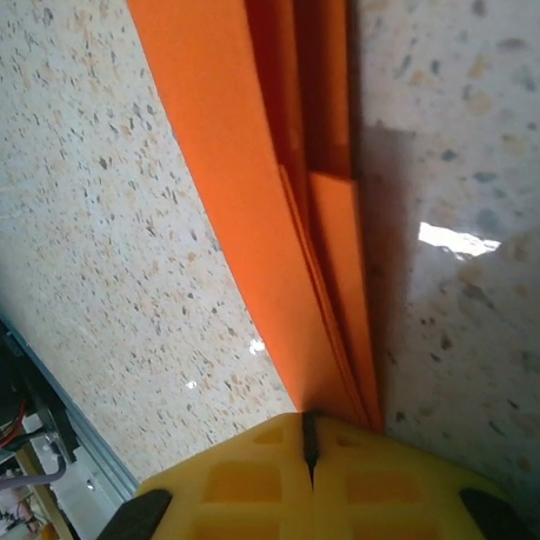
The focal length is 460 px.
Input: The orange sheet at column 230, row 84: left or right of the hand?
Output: left
